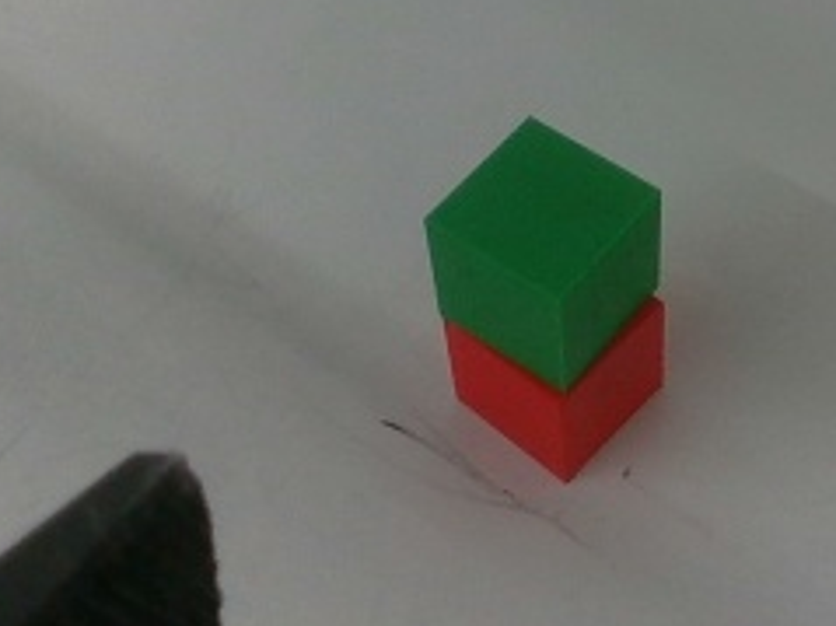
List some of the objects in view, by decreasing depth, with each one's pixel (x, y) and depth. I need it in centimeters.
- red cube: [561, 431]; 49.1 cm
- green cube: [543, 253]; 44.4 cm

